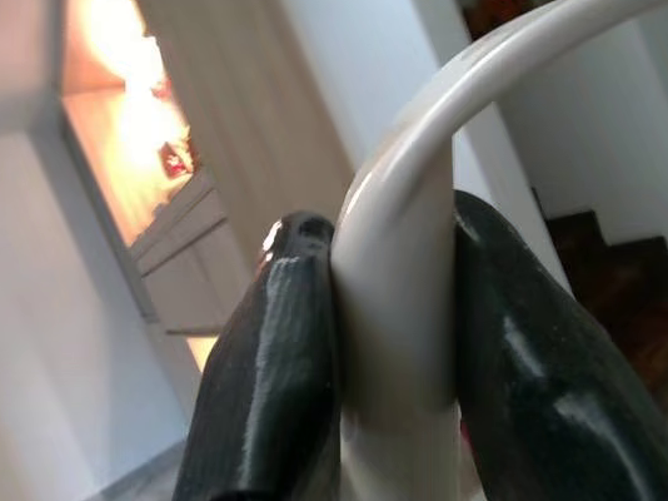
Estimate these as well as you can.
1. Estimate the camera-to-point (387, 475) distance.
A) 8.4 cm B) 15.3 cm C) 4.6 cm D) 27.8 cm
A
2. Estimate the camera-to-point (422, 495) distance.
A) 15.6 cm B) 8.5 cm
B
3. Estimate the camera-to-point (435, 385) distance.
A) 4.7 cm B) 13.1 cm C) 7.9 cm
C
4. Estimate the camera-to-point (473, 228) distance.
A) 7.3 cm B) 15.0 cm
A
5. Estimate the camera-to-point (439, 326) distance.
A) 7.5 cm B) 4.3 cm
A
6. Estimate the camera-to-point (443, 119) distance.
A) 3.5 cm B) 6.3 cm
B
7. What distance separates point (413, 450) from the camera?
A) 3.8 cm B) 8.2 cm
B
